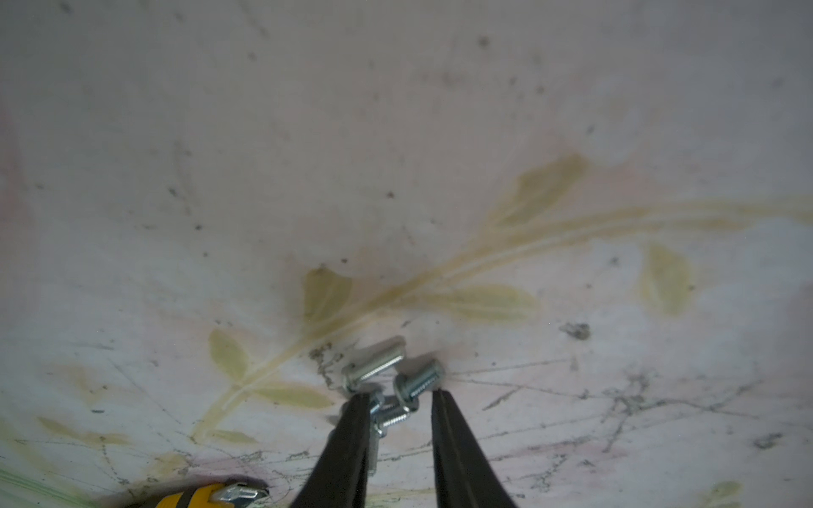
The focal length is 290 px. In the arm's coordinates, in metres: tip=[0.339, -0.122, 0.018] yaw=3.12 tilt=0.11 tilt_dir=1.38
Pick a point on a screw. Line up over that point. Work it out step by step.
Screw: at (413, 385)
Going straight down, the gripper lands at: (402, 404)
Gap right in the image ≈ 0.004 m
Gap up in the image ≈ 0.009 m
Image right, in the arm's axes = (cos(yaw), sin(yaw)) = (cos(3.12), sin(3.12)) = (-1.000, 0.022)
Image up, in the arm's axes = (-sin(yaw), cos(yaw)) = (-0.022, -1.000)
Move = gap right × image right + gap up × image up = 0.004 × (-1.000, 0.022) + 0.009 × (-0.022, -1.000) = (-0.004, -0.009) m
Target = tip + move = (0.339, -0.122) + (-0.004, -0.009) = (0.335, -0.131) m
Length of the move = √((-0.004)² + (-0.009)²) = 0.010 m
Lined up already (within 0.02 m)? 0.010 < 0.02, so yes
